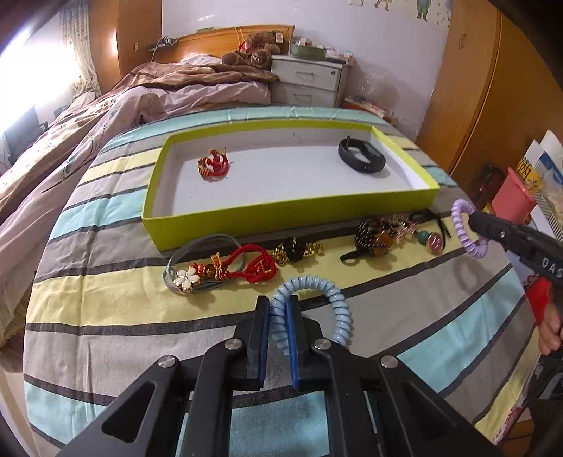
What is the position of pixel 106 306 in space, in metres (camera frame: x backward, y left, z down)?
(-0.117, 0.127, 0.045)

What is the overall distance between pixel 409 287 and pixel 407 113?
1641mm

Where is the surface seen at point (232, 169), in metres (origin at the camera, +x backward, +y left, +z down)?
(-0.215, 0.049, -0.080)

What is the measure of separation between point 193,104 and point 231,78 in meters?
0.316

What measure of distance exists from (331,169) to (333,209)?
3.55 inches

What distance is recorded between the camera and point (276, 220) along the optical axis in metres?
0.157

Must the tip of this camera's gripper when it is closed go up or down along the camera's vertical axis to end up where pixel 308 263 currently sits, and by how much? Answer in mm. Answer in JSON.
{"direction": "up", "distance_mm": 22}

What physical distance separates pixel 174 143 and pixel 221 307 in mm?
205

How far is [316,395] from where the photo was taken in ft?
0.329

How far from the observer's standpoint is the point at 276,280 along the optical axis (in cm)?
14.6

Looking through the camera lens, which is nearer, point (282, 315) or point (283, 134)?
point (282, 315)

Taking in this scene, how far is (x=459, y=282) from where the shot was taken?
150 millimetres

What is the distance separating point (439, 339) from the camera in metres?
0.118

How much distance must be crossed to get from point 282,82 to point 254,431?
53.52 inches

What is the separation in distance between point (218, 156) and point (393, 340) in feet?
0.755

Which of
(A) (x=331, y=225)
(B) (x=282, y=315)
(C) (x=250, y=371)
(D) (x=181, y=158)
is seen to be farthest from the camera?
(D) (x=181, y=158)

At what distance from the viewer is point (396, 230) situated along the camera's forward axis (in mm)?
172

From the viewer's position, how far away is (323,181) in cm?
21.2

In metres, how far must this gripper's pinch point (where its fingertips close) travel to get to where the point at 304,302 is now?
0.018

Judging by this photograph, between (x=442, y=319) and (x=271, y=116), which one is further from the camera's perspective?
(x=271, y=116)

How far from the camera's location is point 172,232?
0.453 ft

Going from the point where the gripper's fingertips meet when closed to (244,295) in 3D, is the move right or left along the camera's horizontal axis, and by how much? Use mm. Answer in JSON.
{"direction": "left", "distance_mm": 22}

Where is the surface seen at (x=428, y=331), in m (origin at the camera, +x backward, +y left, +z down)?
(-0.123, -0.110, 0.063)

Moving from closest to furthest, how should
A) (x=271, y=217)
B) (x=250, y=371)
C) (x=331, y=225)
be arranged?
(x=250, y=371) → (x=271, y=217) → (x=331, y=225)

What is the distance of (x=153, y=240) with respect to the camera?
140mm

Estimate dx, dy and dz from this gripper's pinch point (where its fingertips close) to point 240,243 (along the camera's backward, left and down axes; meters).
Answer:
(-0.030, 0.028, -0.036)

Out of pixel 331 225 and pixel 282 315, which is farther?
pixel 331 225
